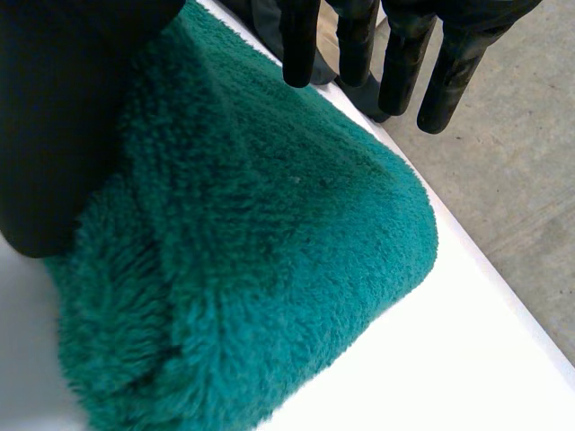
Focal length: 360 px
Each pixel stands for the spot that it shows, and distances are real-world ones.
The spot at (473, 402) to the spot at (511, 155), how far? ~560 millimetres
Which is farther away in this picture, the spot at (452, 275) or the spot at (411, 129)? The spot at (411, 129) is further.
what is distance of the spot at (450, 251) to the camera Approximately 433 millimetres.
Depth reading at the spot at (511, 155)? Roughly 632 millimetres from the viewpoint.
Between the spot at (274, 55) and the spot at (546, 330), what's the distance? Around 591 millimetres, point to point.
What is the Euclidean distance between the spot at (452, 275) and the spot at (450, 251)? ~79 millimetres
